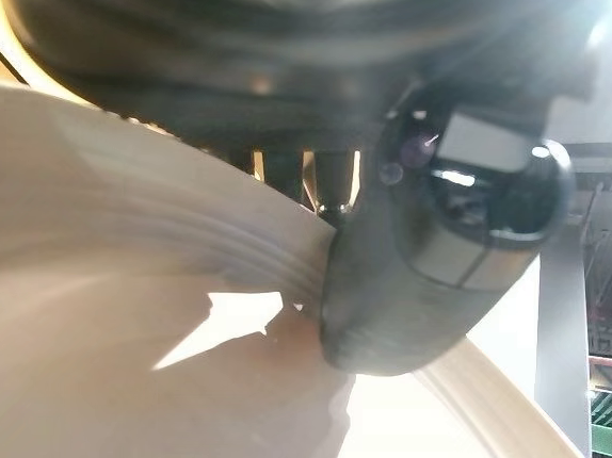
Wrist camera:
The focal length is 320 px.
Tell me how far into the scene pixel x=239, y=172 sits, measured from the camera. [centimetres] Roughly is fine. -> 8 centimetres
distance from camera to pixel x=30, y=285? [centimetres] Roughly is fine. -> 9 centimetres
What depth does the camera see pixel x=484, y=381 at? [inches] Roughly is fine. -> 3 inches
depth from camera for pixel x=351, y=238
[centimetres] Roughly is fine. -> 7 centimetres
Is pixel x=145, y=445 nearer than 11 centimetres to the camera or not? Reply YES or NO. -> YES
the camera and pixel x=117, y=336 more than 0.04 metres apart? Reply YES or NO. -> YES
